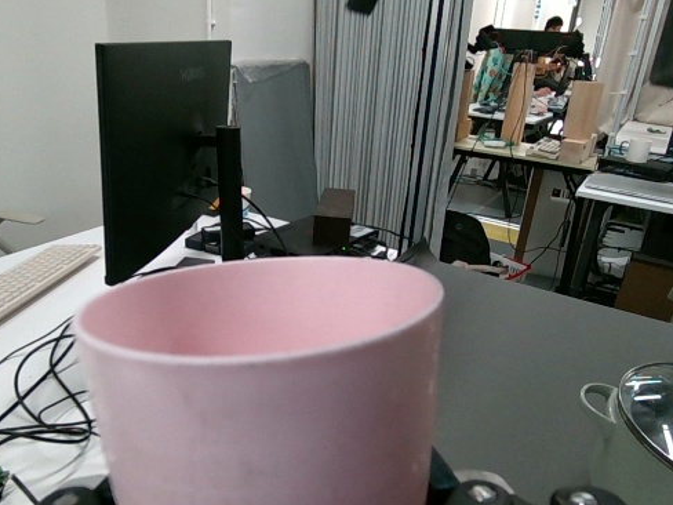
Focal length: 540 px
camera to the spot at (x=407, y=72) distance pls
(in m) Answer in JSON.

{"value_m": 2.315}

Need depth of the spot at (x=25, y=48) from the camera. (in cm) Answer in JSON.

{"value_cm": 211.4}

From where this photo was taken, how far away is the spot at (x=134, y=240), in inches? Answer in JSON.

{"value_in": 30.4}

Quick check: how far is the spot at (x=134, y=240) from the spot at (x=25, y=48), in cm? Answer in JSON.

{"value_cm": 183.2}

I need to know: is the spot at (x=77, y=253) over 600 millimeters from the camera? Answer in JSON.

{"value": true}

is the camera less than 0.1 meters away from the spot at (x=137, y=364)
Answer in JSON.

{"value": true}

